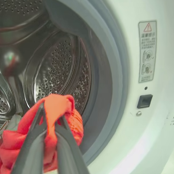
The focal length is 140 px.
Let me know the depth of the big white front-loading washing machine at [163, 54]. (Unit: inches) 8in
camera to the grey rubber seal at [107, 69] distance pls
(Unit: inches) 7in
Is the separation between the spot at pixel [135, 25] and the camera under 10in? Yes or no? yes
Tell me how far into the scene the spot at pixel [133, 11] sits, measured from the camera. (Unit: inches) 6in
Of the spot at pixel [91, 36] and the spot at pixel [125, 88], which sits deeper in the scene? the spot at pixel [125, 88]
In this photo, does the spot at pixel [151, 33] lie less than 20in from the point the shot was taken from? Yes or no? yes
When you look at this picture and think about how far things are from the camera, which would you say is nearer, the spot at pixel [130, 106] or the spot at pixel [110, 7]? the spot at pixel [110, 7]
